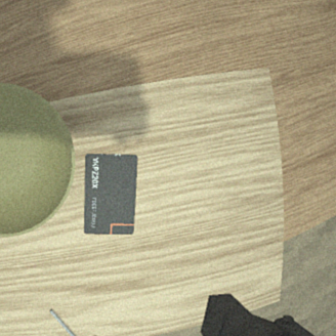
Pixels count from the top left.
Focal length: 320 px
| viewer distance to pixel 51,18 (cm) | 29 |
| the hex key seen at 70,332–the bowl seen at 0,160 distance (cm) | 22 |
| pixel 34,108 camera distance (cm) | 28 |
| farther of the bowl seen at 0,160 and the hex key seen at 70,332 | hex key |
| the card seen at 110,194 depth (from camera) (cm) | 33 |
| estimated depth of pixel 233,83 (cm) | 35 |
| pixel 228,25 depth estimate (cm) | 34 |
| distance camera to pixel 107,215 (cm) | 33 |
